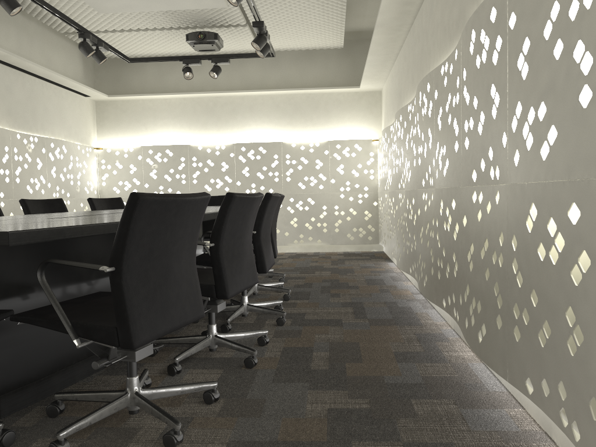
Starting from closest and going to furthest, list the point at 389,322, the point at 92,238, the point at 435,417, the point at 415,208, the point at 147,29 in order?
the point at 435,417 → the point at 92,238 → the point at 389,322 → the point at 415,208 → the point at 147,29

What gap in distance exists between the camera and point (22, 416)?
5.80ft

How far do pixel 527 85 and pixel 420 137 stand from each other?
71.8 inches

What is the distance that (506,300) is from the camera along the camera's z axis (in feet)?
5.59

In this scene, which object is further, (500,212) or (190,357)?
(190,357)

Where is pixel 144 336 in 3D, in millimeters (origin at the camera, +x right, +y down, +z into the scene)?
(-449, 330, 1504)

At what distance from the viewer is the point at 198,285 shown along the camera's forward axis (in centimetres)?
183

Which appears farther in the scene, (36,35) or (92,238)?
(36,35)

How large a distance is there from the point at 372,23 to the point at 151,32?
2.44m

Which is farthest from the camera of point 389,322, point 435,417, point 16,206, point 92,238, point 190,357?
point 16,206

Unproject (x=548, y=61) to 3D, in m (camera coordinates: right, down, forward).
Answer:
(0.65, -0.42, 1.33)

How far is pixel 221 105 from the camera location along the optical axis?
6.63 meters

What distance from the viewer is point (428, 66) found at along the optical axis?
11.0ft

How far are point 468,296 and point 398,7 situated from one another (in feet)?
7.53

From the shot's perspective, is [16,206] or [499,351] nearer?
[499,351]

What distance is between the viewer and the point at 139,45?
233 inches

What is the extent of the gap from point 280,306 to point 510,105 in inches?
78.9

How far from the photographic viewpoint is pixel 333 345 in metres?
2.52

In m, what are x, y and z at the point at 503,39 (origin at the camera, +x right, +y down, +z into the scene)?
(0.67, -0.60, 1.67)

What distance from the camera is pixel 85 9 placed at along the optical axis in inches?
188

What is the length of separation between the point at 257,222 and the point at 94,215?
2.89 feet

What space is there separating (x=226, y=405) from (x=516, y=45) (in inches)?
59.8

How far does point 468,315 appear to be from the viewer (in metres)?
2.14
